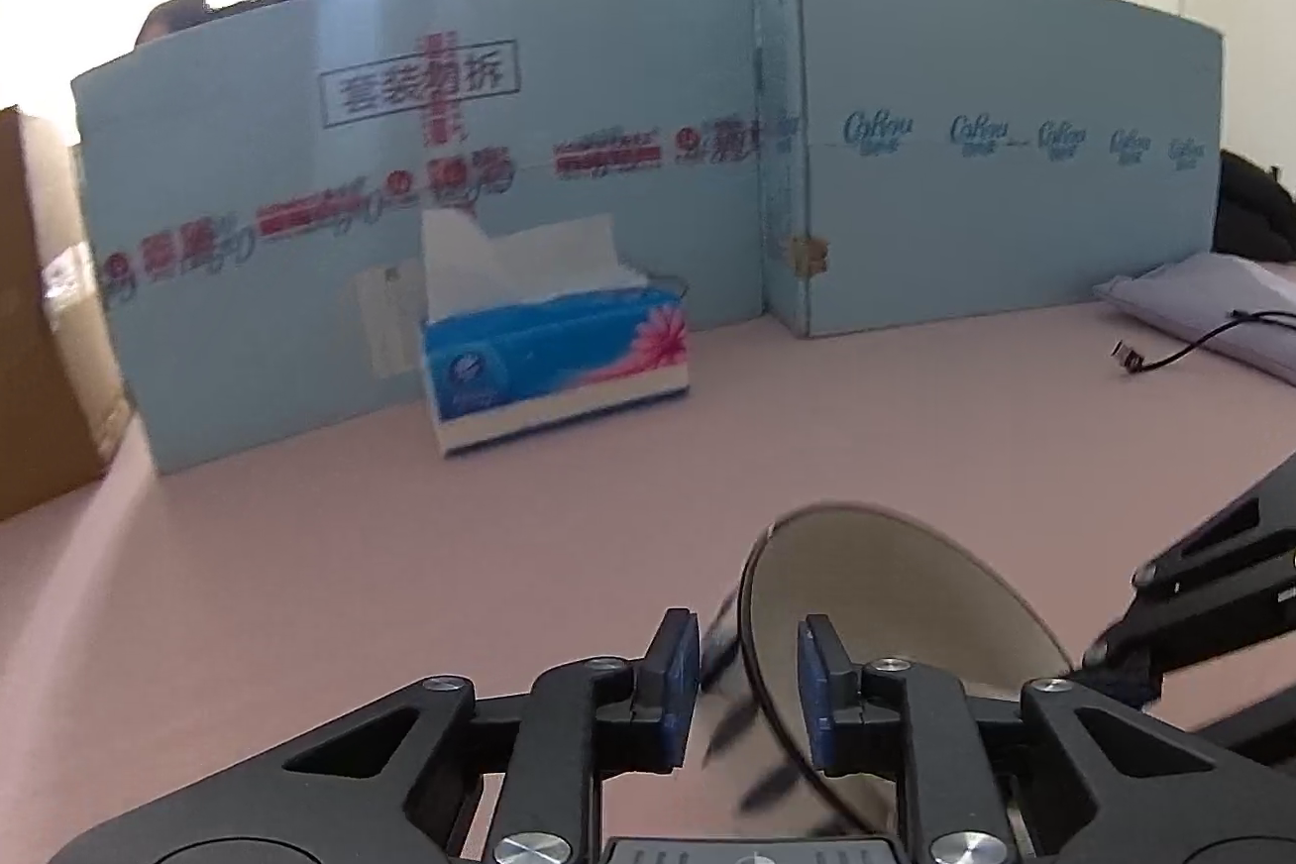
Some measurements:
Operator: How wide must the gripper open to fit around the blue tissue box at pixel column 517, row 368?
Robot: ~0.070 meters
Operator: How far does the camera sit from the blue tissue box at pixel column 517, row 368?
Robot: ~0.395 meters
